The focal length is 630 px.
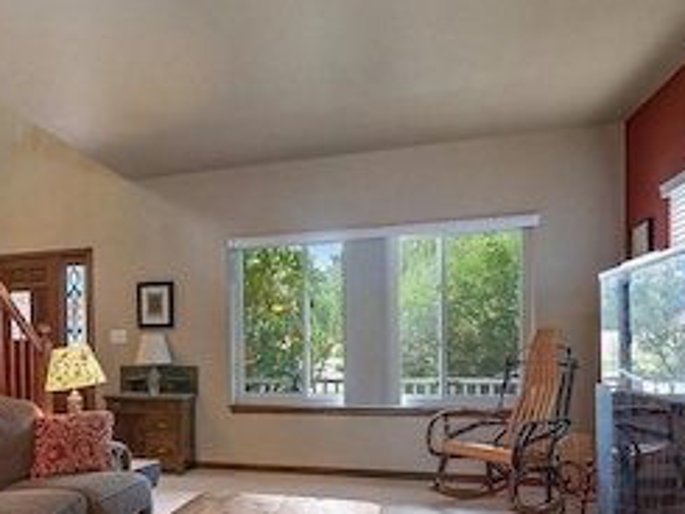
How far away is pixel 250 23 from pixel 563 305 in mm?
3222

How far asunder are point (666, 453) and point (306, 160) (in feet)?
11.9

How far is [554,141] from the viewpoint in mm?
5384

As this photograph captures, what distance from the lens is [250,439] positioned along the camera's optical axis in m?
5.30

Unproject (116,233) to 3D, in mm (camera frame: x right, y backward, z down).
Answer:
(-2133, -5627, -211)

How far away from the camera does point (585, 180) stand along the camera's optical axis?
5321 mm

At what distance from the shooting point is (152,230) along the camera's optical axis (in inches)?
221

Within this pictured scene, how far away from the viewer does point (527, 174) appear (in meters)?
5.36

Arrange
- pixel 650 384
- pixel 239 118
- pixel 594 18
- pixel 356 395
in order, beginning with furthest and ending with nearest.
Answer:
pixel 356 395 → pixel 239 118 → pixel 594 18 → pixel 650 384

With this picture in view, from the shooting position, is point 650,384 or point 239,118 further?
point 239,118

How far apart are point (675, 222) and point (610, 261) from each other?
2.59 feet

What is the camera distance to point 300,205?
5511 mm

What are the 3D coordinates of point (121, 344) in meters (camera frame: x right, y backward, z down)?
(-2.08, -5.52, 0.82)

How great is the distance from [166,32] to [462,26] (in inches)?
56.7

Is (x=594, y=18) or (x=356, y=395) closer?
(x=594, y=18)

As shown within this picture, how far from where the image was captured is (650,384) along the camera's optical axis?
2.93 m

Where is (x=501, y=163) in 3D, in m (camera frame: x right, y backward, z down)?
(1.07, -5.39, -0.63)

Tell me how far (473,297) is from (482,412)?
3.10ft

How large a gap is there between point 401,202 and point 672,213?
1.76 metres

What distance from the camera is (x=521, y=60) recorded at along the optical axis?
403 cm

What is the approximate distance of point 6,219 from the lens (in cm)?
571

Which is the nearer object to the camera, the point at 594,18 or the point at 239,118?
the point at 594,18

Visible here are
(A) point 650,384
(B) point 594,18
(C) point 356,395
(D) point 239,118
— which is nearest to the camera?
(A) point 650,384
